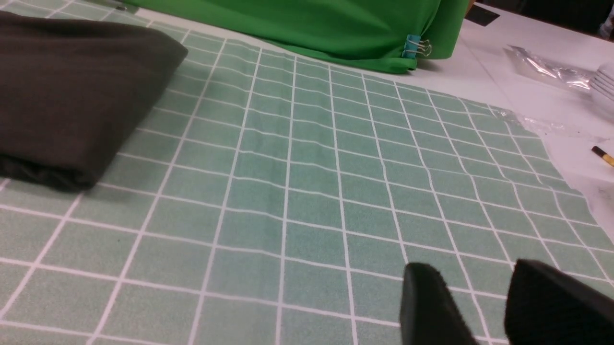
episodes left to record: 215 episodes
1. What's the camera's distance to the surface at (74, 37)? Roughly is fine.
0.42 m
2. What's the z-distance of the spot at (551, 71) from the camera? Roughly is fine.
0.83 m
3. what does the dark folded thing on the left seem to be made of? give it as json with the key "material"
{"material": "fabric"}
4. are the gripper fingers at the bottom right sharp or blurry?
blurry, out of focus
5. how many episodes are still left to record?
215 episodes
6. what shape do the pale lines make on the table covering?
a grid of squares
